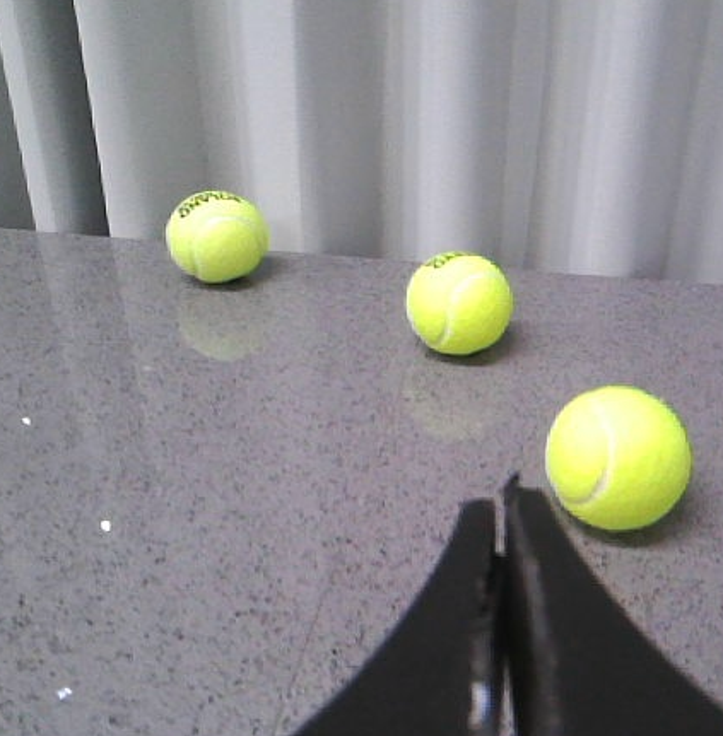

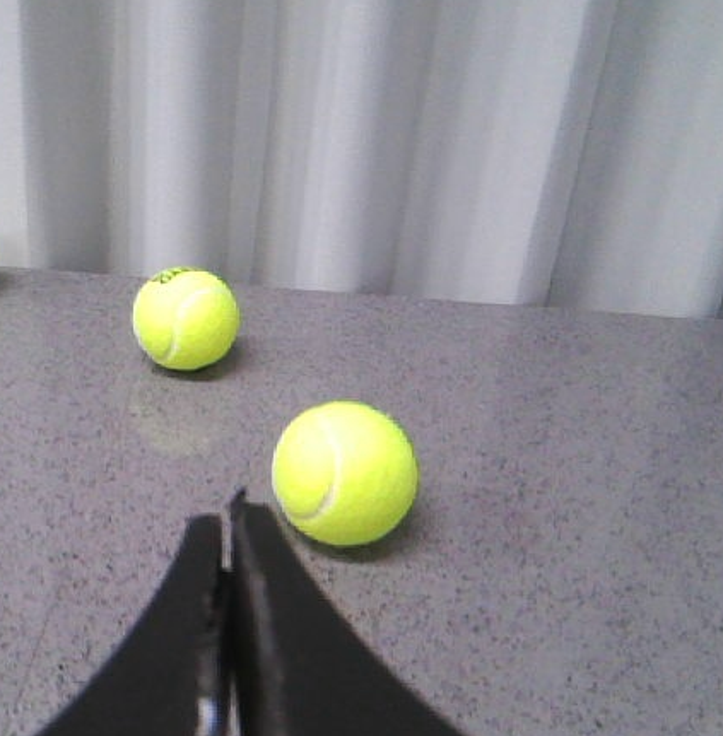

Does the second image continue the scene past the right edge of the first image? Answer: yes
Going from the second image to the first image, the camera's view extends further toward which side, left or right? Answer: left
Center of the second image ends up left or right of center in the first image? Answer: right
